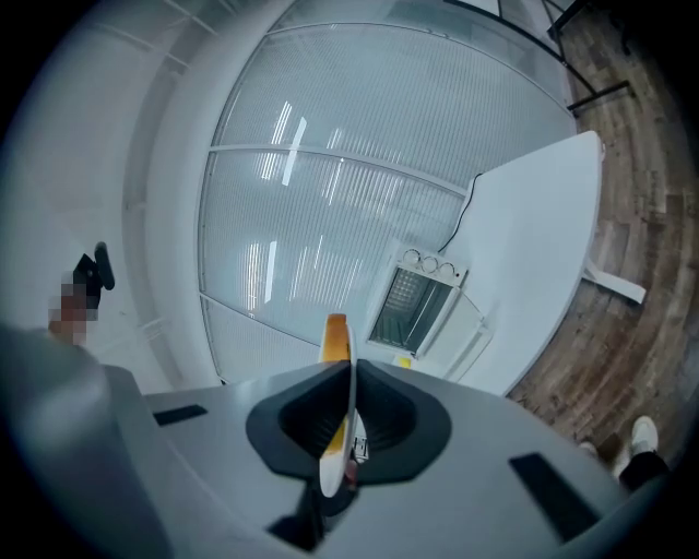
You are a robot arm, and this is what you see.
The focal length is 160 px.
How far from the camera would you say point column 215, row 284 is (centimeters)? 106 centimeters
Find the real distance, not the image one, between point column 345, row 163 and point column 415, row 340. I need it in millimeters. 867 millimeters
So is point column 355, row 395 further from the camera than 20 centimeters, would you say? no
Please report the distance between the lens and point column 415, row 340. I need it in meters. 0.65 meters
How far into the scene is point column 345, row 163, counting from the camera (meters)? 0.69 meters
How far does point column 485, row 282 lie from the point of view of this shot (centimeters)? 41 centimeters
